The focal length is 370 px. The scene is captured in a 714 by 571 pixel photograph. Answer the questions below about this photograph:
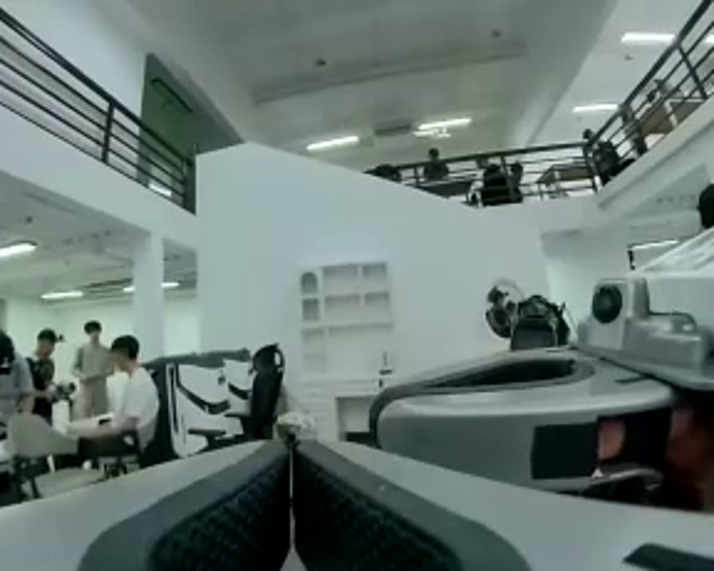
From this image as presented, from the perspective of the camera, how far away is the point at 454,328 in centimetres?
417.2

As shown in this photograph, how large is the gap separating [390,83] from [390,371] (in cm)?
610.3

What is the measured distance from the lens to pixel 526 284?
4.312 metres

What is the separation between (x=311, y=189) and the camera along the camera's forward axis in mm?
4624

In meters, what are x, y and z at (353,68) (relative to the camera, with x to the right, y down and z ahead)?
(0.034, -4.283, 6.760)

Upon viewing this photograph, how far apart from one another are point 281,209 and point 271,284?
0.974m

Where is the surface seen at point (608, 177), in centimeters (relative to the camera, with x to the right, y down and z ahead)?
(446.5, -179.7, 599.1)

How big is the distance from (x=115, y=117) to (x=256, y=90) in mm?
4042

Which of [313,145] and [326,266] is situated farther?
[313,145]

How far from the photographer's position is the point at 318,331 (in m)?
4.229

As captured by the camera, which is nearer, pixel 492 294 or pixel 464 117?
pixel 492 294

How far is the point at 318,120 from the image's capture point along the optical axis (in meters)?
8.306

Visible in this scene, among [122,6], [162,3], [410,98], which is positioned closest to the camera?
[122,6]

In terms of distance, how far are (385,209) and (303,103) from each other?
4.567 metres

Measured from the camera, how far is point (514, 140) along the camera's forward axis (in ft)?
30.283

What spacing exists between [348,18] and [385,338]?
525.3 cm

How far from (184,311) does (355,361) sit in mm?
4937

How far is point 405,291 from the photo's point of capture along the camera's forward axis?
14.009 ft

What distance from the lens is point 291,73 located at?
21.775ft

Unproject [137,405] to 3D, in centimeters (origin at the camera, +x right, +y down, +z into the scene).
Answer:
(-155.1, 90.3, 236.2)

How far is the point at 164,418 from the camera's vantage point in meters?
3.031

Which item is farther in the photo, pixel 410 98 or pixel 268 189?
pixel 410 98

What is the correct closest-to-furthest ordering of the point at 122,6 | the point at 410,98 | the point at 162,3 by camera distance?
the point at 122,6
the point at 162,3
the point at 410,98
